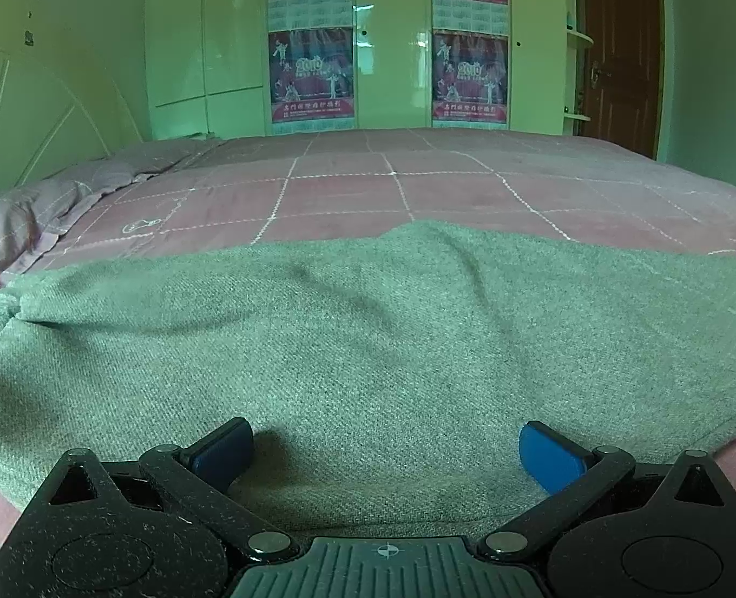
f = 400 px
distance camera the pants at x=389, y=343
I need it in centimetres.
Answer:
19.4 cm
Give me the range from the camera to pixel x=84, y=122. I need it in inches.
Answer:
40.5 in
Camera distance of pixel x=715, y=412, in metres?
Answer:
0.132 m
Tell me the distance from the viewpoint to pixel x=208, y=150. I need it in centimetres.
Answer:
114.3 cm
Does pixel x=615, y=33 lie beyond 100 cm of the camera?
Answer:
yes
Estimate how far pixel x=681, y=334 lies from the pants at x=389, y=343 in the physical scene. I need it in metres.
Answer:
0.174 m
